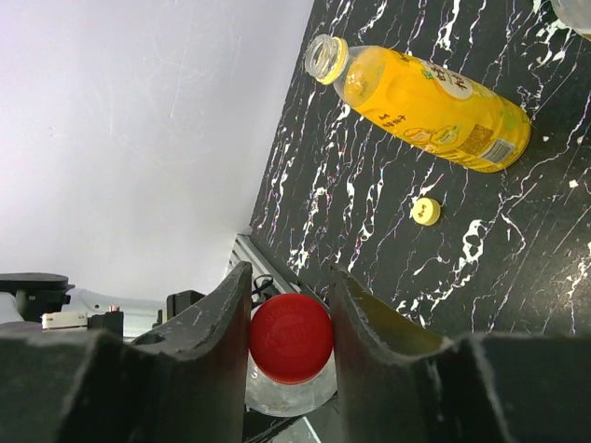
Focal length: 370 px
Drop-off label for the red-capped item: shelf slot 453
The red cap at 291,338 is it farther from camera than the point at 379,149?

No

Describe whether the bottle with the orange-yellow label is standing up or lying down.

standing up

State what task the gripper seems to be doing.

handling a bottle with a red cap

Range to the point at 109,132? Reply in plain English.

The camera is separated from the point at 109,132 by 71.2 centimetres.

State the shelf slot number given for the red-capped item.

slot 453

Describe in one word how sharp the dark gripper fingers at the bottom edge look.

blurry

